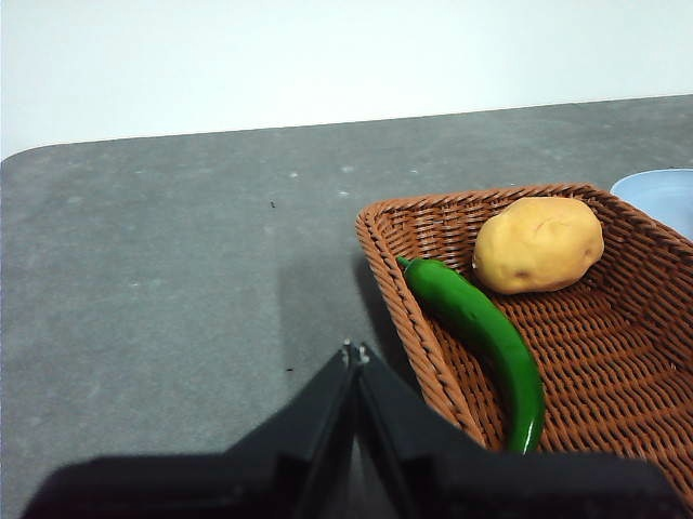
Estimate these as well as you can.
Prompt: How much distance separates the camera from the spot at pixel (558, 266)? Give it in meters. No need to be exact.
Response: Maybe 0.31 meters.

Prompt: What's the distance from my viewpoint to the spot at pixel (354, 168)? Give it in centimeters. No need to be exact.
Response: 59 centimeters.

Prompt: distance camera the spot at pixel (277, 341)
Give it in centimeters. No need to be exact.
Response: Roughly 33 centimeters.

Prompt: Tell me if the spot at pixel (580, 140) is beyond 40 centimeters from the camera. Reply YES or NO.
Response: YES

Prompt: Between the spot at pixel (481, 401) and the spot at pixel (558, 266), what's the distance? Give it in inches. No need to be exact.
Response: About 4 inches apart.

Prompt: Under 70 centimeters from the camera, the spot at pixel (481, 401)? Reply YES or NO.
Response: YES

